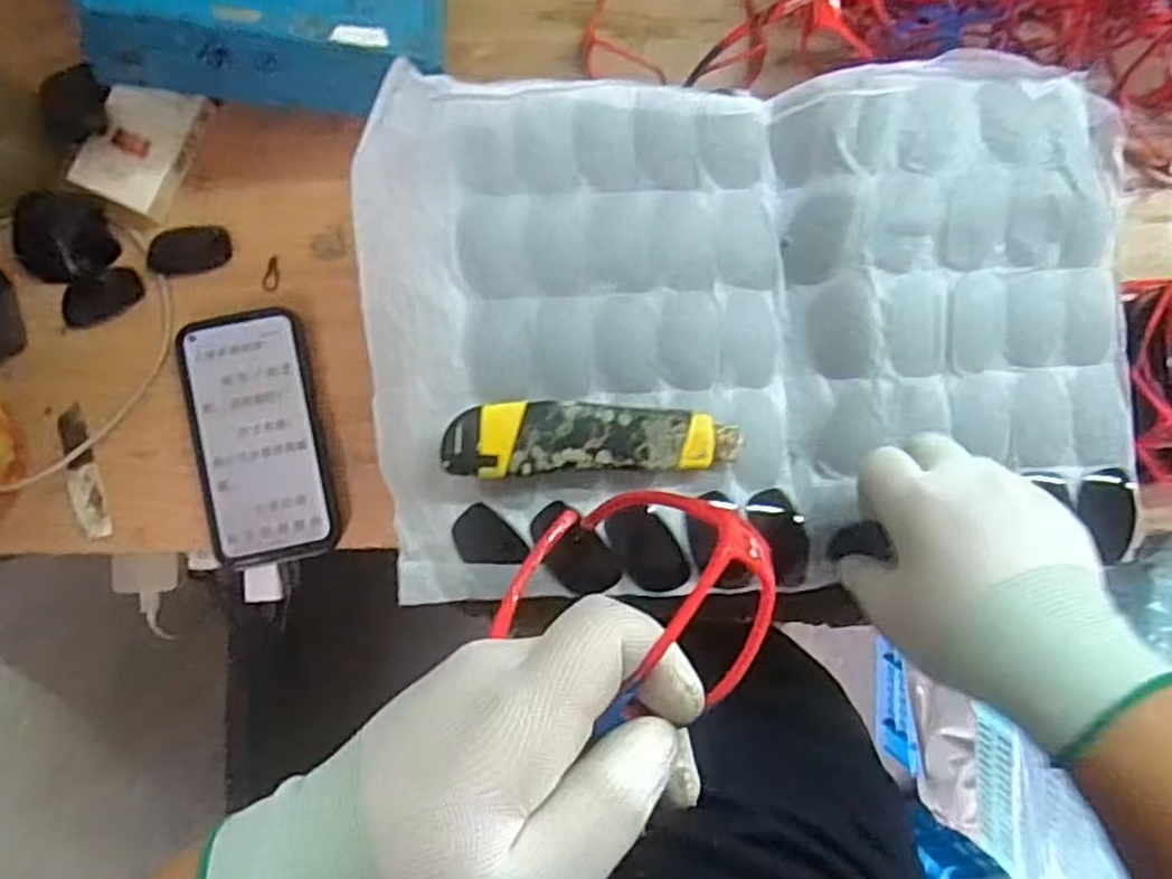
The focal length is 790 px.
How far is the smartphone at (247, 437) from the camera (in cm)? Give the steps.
Opposite edges: (234, 314), (283, 562)
Physical size across the line of sight: about 16.6 cm
Size in pixels = sqrt((283 - 234)^2 + (562 - 314)^2) = 253 px
Distance = focal length * physical size / size in pixels = 790 * 16.6 / 253 = 51.8 cm
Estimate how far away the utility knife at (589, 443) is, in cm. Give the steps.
Opposite edges: (440, 442), (741, 442)
Physical size across the line of sight: about 16.0 cm
Size in pixels = 741 - 440 = 301 px
Distance = focal length * physical size / size in pixels = 790 * 16.0 / 301 = 42.0 cm
